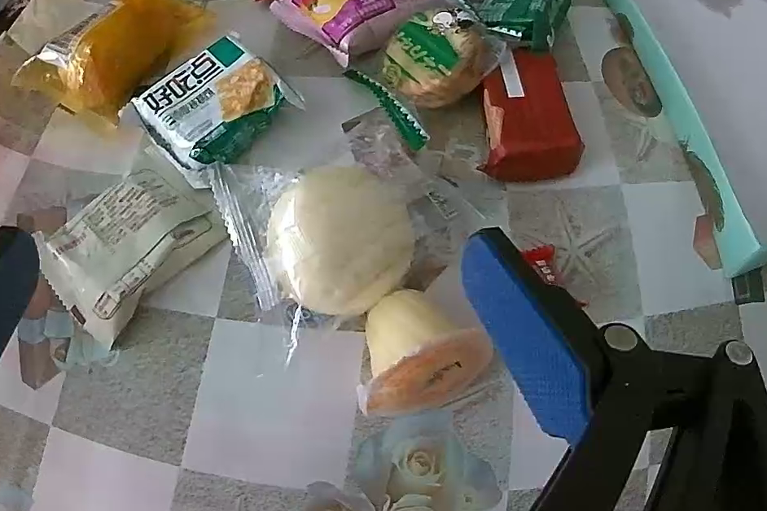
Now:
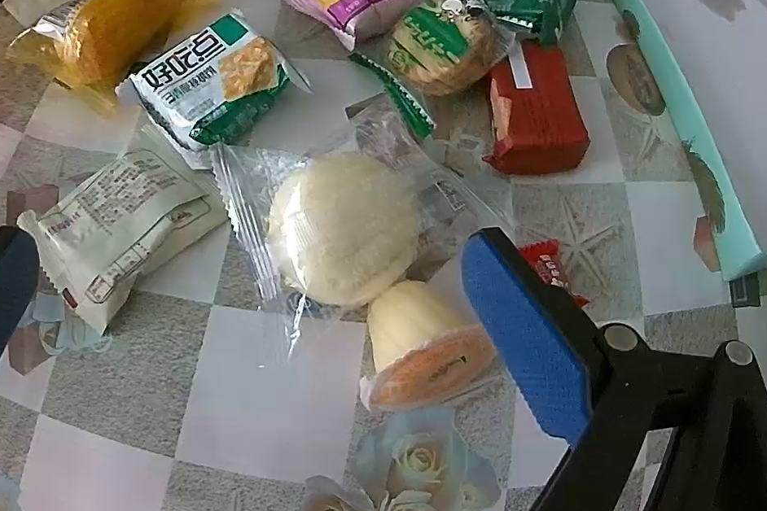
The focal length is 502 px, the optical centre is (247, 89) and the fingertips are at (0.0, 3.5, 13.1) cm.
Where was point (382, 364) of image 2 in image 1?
[377, 370]
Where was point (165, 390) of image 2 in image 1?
[170, 402]
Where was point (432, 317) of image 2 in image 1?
[424, 324]
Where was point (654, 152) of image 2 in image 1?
[650, 153]
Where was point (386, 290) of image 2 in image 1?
[382, 299]
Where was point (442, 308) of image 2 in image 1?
[434, 314]
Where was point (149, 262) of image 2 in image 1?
[153, 278]
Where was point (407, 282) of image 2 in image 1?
[403, 291]
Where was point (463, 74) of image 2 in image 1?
[455, 85]
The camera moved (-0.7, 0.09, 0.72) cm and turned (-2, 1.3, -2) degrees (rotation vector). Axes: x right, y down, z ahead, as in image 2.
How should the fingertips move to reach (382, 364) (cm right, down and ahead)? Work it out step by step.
Same point in image 1: (377, 370)
Lens distortion: large, but it mostly cancels out here
Without the rotation = (377, 370) rotated by (2, -1.3, 2) degrees = (353, 350)
Shift in x = 353 - 382 = -29 px
Pixels from centre = 353 - 247 = 106 px
Depth = (focal length · move right - pixels from centre · move ahead) / shift = (502 · (-0.7) - 106 · 0.72) / (-29) = (-351.4 - 76.32) / (-29) = -427.72 / (-29) = 14.7 cm
Right of the camera ≈ 4.5 cm
Down from the camera ≈ 9.3 cm
Offset = (right, down, depth) - fingertips = (4.5, 9.3, 14.7) - (0.0, 3.5, 13.1) = (4.5, 5.8, 1.6) cm
Would closing now pinch that exact spot? no
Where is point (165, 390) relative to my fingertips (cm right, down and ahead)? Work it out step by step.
Same point in image 1: (170, 402)
Lens distortion: too large to triangulate
Estimated depth ≈ 16.6 cm
Right of the camera ≈ -3.2 cm
Down from the camera ≈ 11.6 cm
Offset = (right, down, depth) - fingertips = (-3.2, 11.6, 16.6) - (0.0, 3.5, 13.1) = (-3.2, 8.1, 3.5) cm
Would closing now pinch that exact spot? no
